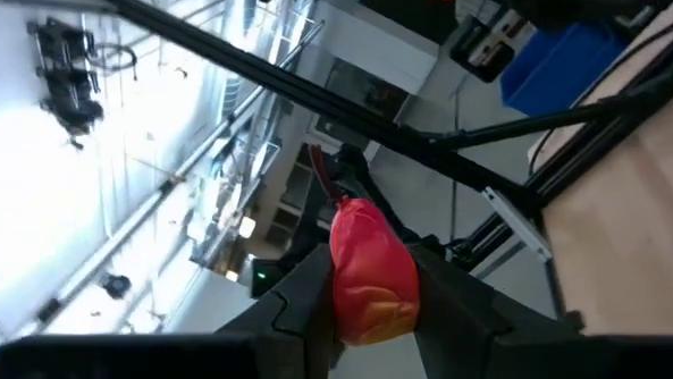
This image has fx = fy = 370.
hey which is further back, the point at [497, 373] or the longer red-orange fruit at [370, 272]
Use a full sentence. Comparing the longer red-orange fruit at [370, 272] and the point at [497, 373], the more distant object is the longer red-orange fruit at [370, 272].
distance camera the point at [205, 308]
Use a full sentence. In this image, the depth of the point at [205, 308] is roughly 4.83 meters.
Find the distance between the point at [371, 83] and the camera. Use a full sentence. The point at [371, 83] appears at a camera distance of 5.39 meters.
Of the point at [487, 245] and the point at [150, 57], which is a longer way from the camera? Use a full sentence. Seen from the camera, of the point at [487, 245] and the point at [150, 57] the further one is the point at [150, 57].
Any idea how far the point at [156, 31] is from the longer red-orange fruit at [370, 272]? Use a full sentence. The point at [156, 31] and the longer red-orange fruit at [370, 272] sit about 0.66 meters from each other.
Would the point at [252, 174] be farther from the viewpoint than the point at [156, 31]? Yes.
